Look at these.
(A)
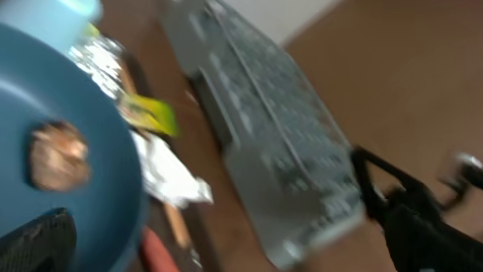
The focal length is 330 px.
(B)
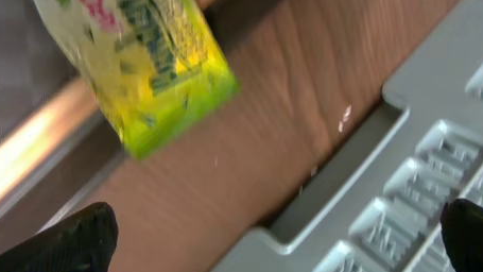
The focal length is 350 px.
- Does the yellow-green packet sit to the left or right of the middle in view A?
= left
